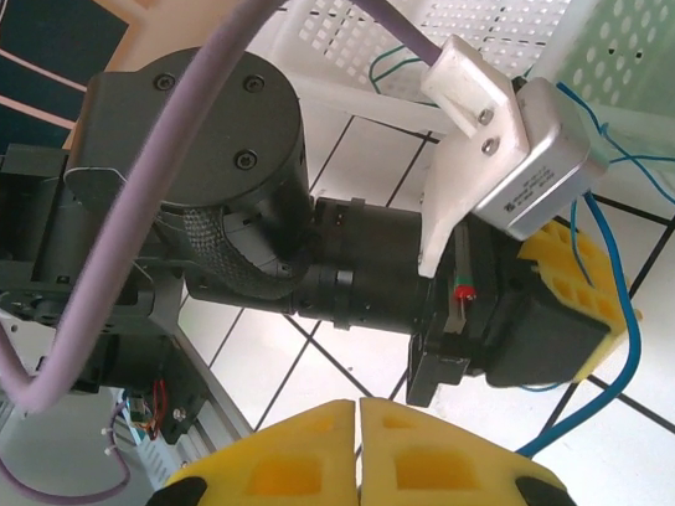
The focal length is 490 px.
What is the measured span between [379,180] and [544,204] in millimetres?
283

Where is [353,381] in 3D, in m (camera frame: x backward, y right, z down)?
(-0.386, 0.012, 0.101)

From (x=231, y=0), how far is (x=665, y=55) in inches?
24.64

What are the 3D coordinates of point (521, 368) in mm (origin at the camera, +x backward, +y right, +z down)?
(-206, 78, 49)

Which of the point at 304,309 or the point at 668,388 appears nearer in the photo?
the point at 304,309

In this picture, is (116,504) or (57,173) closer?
(57,173)

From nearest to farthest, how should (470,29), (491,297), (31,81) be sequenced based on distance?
(491,297)
(470,29)
(31,81)

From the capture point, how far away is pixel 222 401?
47.7 cm

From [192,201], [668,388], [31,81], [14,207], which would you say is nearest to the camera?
[192,201]

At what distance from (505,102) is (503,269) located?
64mm

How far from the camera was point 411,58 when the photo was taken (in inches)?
17.54

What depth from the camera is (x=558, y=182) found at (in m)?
0.150

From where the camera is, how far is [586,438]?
0.892ft

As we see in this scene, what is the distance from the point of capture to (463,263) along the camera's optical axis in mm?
185

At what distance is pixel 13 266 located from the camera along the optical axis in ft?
0.621

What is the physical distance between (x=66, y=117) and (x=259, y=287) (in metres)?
0.643

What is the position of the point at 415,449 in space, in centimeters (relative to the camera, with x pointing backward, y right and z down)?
(-7.1, 1.1, 2.8)

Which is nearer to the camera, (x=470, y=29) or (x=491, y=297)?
(x=491, y=297)

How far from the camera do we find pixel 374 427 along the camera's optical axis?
0.255 feet

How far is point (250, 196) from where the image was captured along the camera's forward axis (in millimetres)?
137

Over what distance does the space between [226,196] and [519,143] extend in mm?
87

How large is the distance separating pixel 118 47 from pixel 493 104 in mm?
672

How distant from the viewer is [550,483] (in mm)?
61
